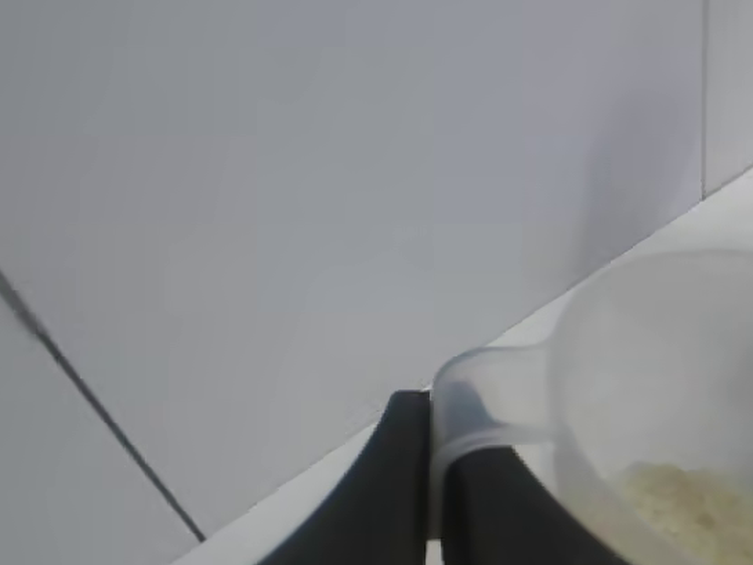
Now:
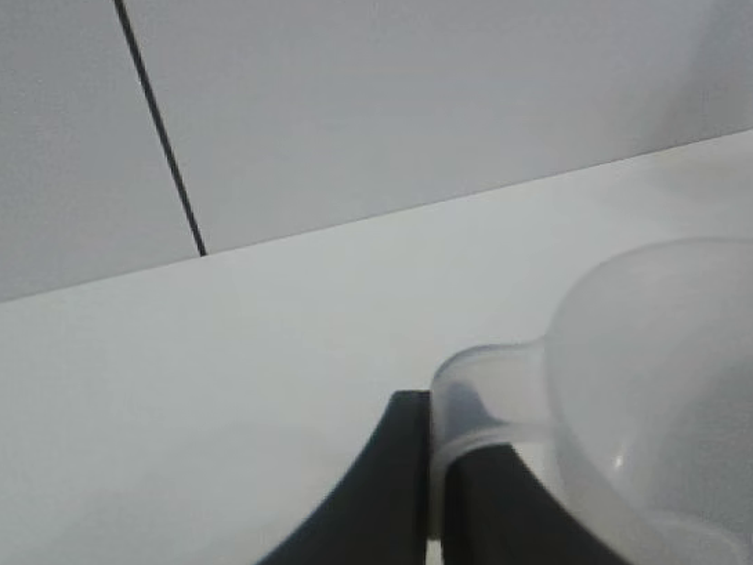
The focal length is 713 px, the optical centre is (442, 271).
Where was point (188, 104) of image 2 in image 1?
[169, 399]
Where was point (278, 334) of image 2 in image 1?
out of view
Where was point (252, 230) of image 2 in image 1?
[251, 481]
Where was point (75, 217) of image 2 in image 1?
[84, 535]
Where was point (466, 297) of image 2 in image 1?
hidden
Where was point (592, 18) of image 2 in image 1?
[501, 202]
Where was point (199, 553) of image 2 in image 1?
out of view
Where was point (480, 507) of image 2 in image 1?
on the gripper
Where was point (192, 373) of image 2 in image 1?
out of view
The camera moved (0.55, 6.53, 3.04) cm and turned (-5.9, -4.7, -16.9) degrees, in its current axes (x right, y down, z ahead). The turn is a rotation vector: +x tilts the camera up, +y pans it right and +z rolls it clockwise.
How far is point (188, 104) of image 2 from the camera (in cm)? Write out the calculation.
Same point in image 1: (169, 399)
Lens distortion: small
Without the rotation = (169, 399) rotated by (5.9, 4.7, 16.9) degrees = (221, 250)
Shift in y = 250 - 104 = 146 px
Pixels from centre = 250 - 271 = -21 px
Depth = (focal length * move down - pixels from centre * move ahead) / shift = (713 * 6.53 - (-21) * 3.04) / 146 = (4655.89 - (-63.84)) / 146 = 4719.73 / 146 = 32.3 cm
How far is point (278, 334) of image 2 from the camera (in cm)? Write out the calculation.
Same point in image 1: out of view, so can't triangulate
Depth by eye: about 32.9 cm
